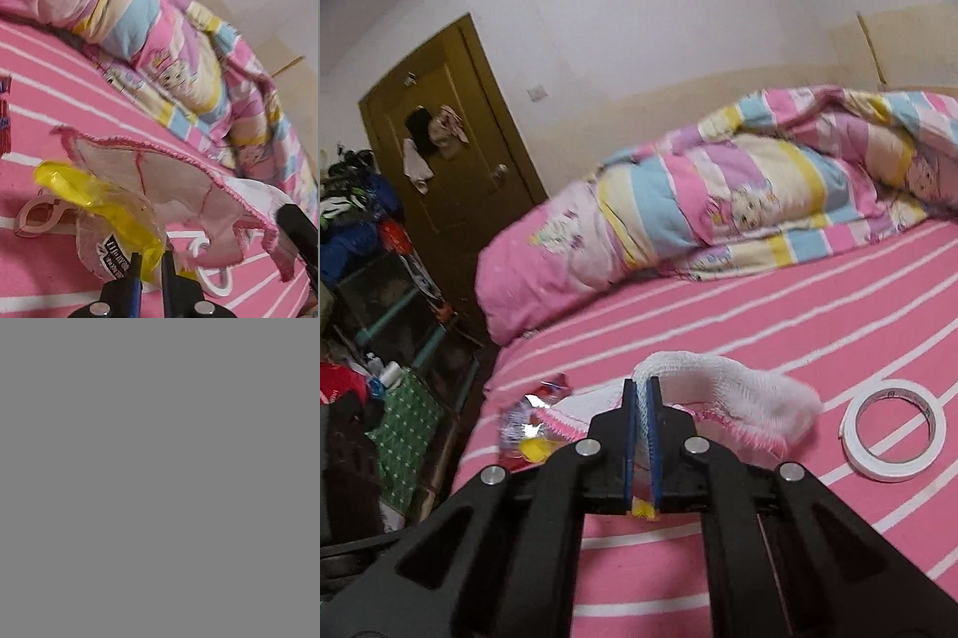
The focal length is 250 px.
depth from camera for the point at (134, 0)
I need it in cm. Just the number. 42.4
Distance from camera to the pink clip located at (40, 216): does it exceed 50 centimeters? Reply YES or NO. NO
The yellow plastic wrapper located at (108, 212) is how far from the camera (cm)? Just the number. 13.2
